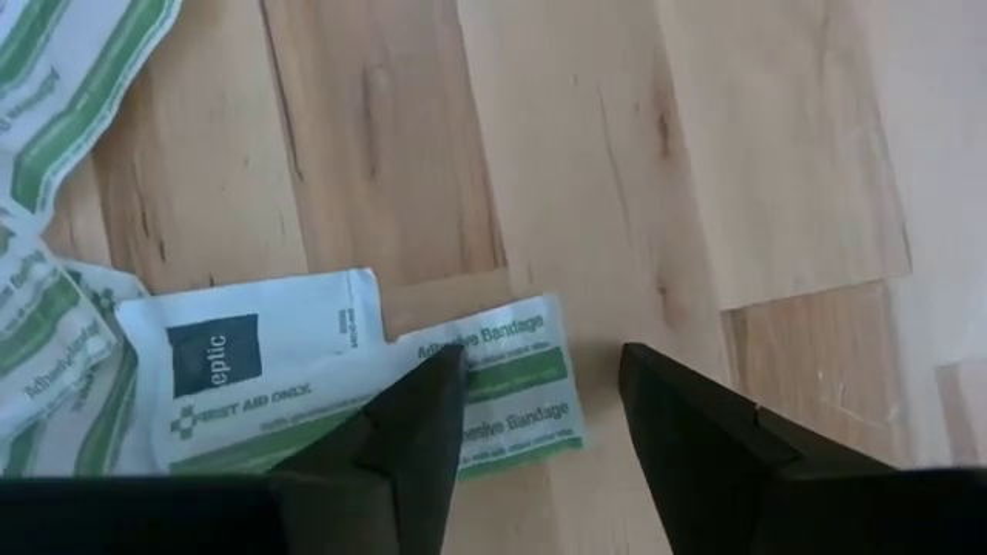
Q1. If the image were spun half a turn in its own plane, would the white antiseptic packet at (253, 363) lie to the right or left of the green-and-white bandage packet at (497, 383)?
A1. Right.

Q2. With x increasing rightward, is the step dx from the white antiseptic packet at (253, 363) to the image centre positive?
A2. Yes.

